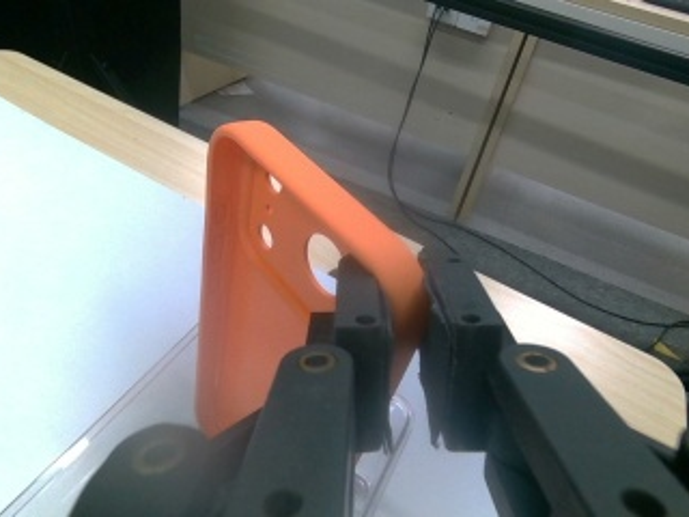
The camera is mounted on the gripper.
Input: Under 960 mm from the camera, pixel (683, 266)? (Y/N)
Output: N.
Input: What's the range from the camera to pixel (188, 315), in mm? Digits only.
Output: 298
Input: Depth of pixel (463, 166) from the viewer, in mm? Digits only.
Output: 1483
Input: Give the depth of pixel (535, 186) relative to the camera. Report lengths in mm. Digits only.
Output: 1529
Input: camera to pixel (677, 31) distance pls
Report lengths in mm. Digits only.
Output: 983
